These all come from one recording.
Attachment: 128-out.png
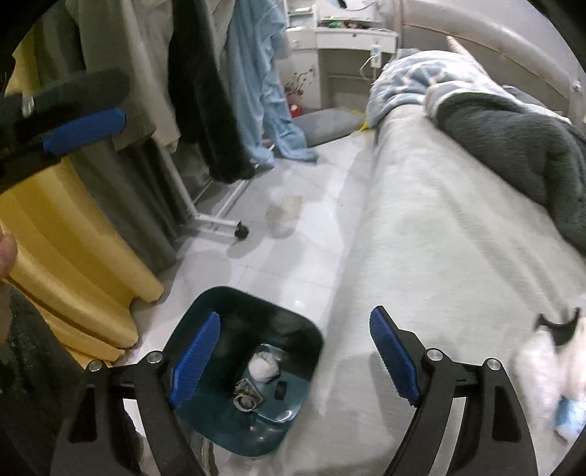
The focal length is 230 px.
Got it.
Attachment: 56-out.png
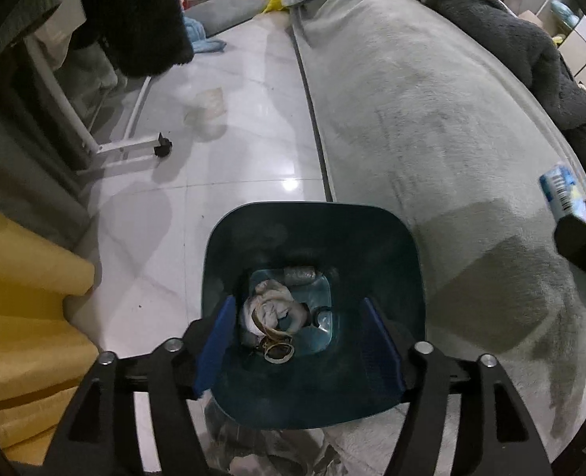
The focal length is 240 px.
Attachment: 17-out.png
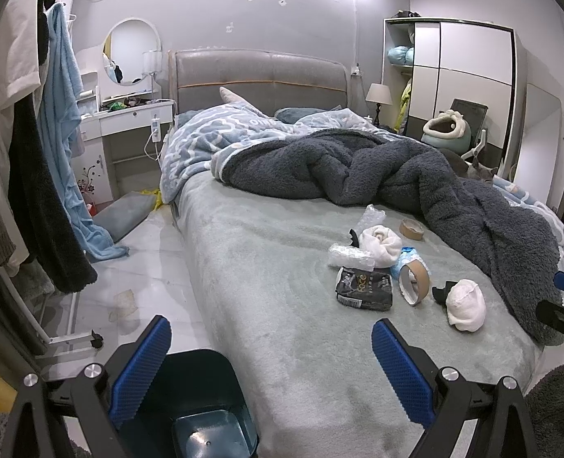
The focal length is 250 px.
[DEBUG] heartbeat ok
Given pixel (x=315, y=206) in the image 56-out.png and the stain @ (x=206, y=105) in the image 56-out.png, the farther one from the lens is the stain @ (x=206, y=105) in the image 56-out.png.
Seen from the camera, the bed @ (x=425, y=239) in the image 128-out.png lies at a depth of 185 mm.
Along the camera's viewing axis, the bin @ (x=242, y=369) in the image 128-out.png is 491 mm out.
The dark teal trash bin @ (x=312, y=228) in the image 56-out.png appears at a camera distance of 298 mm.
